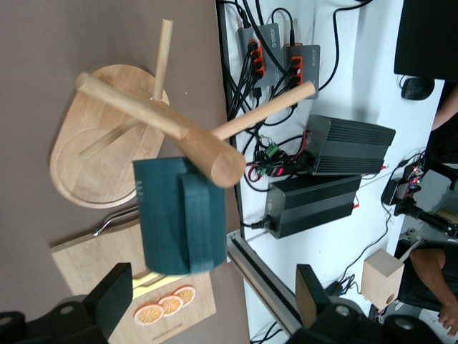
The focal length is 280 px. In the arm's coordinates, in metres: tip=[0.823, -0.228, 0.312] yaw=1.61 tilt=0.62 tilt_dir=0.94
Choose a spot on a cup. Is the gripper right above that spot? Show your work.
Cup: at (179, 215)
Spot straight below the gripper: (185, 237)
Offset right in the image ≈ 0.002 m
Offset up in the image ≈ 0.009 m
Image right, in the arm's axes = (cos(yaw), sin(yaw)) = (cos(1.61), sin(1.61)) = (-0.039, 0.999)
Image up, in the arm's axes = (-sin(yaw), cos(yaw)) = (-0.999, -0.039)
Move = offset right × image right + offset up × image up = 0.002 × (-0.039, 0.999) + 0.009 × (-0.999, -0.039) = (-0.009, 0.002) m
Target = tip + move = (0.823, -0.228) + (-0.009, 0.002) = (0.814, -0.226) m
Length of the move = √((-0.009)² + 0.002²) = 0.009 m
Lined up (within 0.02 m)? 0.009 < 0.02, so yes
